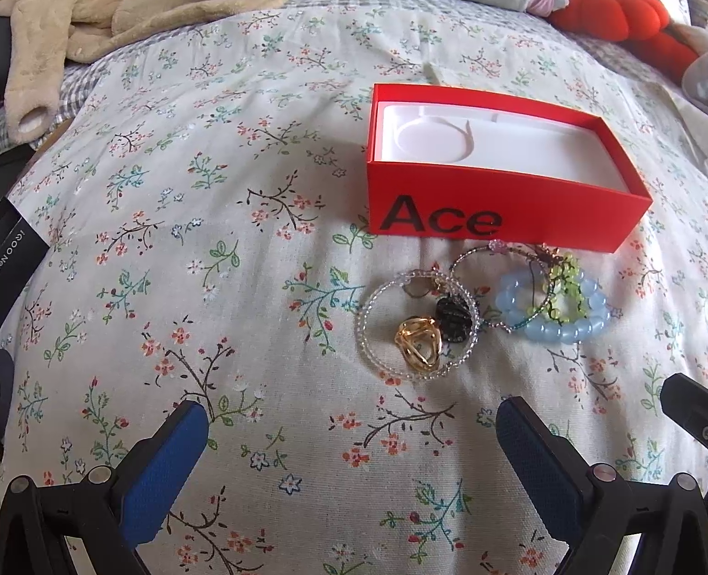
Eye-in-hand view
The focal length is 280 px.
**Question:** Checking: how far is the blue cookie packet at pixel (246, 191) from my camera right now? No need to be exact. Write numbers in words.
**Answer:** not in the image

**Question:** how much further back is the surface at (402, 71) compared to the open red box at pixel (499, 172)
No need to be exact. Write numbers in words.
**Answer:** twenty centimetres

**Question:** farther from camera: the surface at (186, 72) than the surface at (155, 402)? (yes/no)
**Answer:** yes

**Question:** For this image, determine the depth of the surface at (538, 45). No need to be exact. Write numbers in words.
**Answer:** thirty-four centimetres

